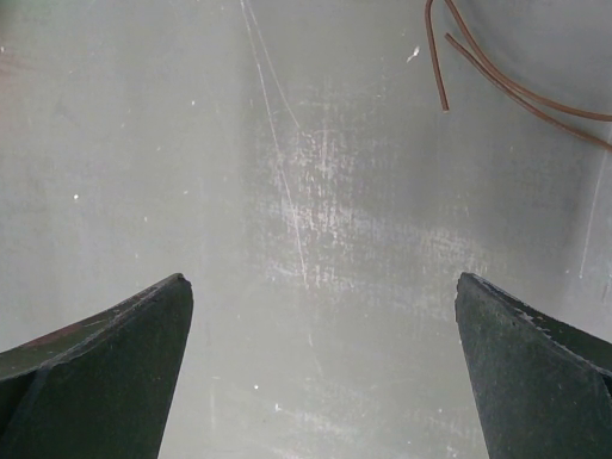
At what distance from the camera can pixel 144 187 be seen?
0.905 ft

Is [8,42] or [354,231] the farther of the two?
[8,42]

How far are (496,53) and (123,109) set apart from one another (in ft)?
0.660

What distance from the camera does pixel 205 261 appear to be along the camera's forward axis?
26.6 cm

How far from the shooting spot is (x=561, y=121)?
158 millimetres

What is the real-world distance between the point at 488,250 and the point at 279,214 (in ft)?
0.328

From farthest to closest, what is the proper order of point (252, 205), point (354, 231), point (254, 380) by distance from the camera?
point (254, 380)
point (252, 205)
point (354, 231)

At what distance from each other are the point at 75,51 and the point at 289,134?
0.151 m

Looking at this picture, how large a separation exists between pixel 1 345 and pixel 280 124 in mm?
354

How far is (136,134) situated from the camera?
26.8 cm

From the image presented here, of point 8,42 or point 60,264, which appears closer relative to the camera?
point 8,42

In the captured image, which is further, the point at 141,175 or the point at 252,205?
the point at 141,175

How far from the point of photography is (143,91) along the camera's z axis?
0.842ft

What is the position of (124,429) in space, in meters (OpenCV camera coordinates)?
(-0.039, 0.043, 0.103)

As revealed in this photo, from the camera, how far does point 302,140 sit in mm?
214

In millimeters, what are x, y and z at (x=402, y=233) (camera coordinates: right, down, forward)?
(42, 1, 201)

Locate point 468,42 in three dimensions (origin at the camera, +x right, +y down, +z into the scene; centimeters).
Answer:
(5.9, -6.9, 16.6)

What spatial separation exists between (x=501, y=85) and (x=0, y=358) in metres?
0.167

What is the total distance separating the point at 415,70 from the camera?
0.180 m

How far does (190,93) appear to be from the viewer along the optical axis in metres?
0.241

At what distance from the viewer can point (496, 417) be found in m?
0.111

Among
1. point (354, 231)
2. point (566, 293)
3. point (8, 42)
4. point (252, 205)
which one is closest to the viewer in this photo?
point (566, 293)

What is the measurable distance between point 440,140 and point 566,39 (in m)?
0.055
